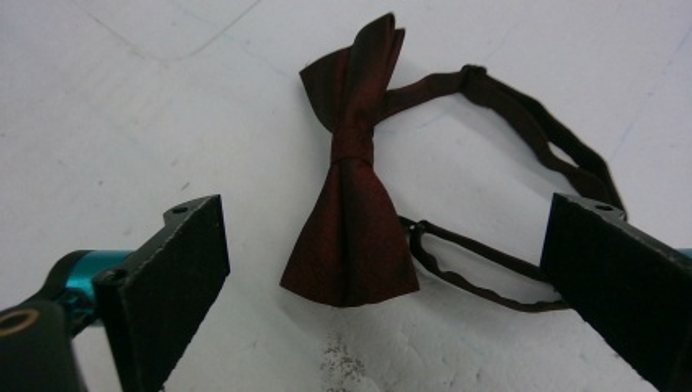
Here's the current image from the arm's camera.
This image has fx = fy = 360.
- Based on this photo, what's the distance between the surface at (201, 111) and the surface at (152, 369)?
- It comes to 14.6 centimetres.
- Straight-line distance, the surface at (343, 275) to the surface at (150, 136)?
- Straight line: 12.6 centimetres.
- Tell me if the surface at (343, 275) is beyond 9.3 centimetres from the camera. Yes or no?
- yes
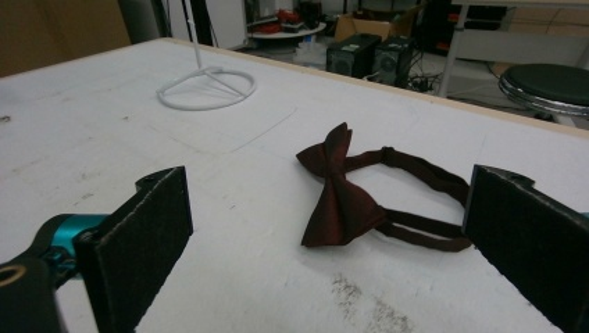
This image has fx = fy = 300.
- Based on this photo, what's the distance between the surface at (146, 114) and the surface at (95, 165)?
- It comes to 10.9 centimetres.
- Straight-line distance, the surface at (552, 260) to the surface at (259, 286)?
- Straight line: 15.1 centimetres.
- Tell me if the surface at (259, 286) is beyond 10 centimetres from the camera. Yes or no?
- yes
